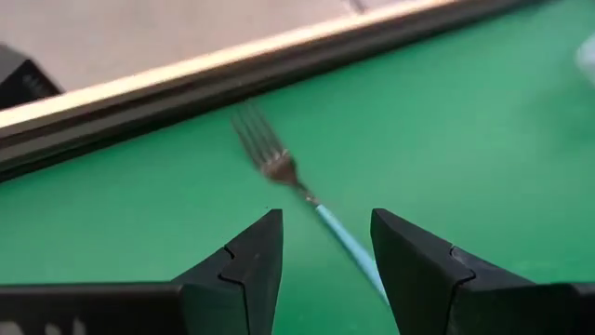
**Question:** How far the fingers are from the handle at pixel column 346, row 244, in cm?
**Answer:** ~7.7 cm

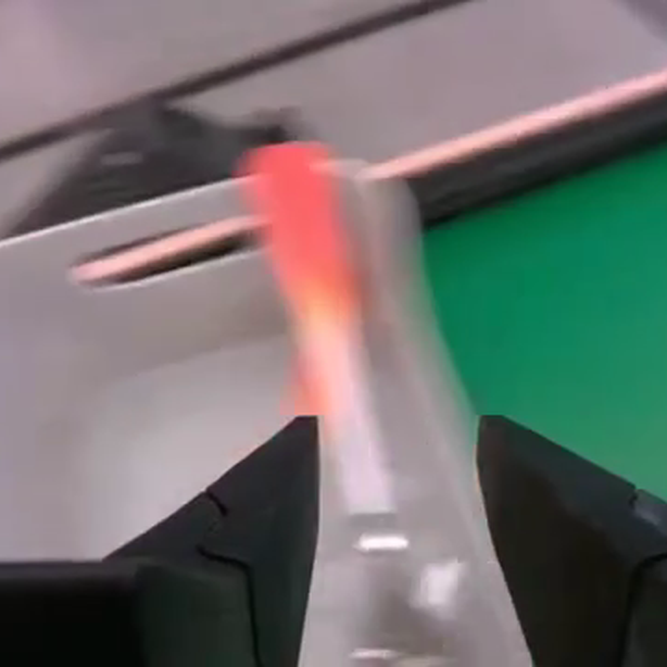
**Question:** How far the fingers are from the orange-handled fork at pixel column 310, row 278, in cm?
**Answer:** ~8.1 cm

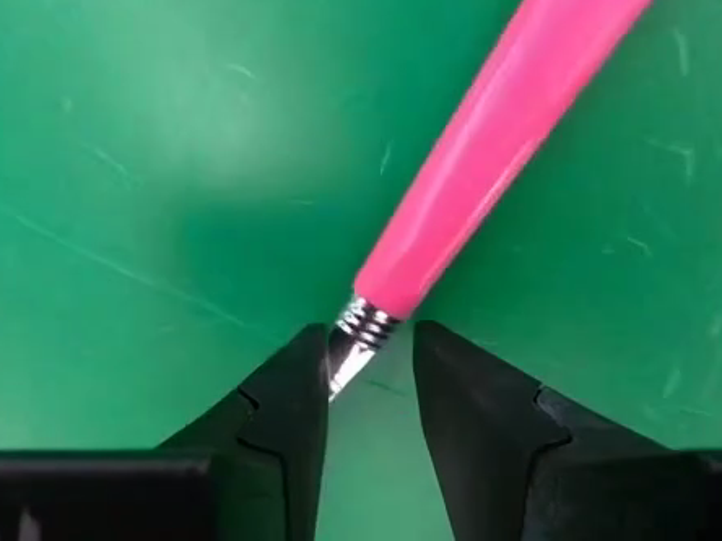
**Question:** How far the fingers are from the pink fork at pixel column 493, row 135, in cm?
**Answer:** ~4.8 cm

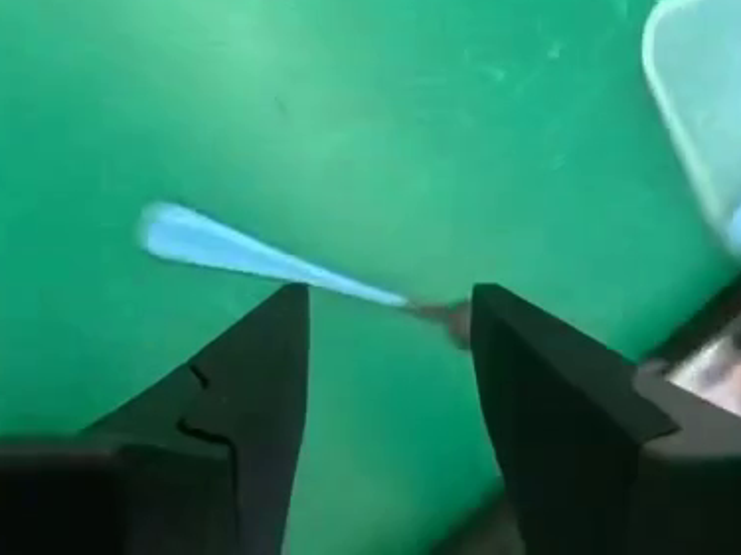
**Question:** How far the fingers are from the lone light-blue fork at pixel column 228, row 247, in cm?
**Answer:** ~12.2 cm

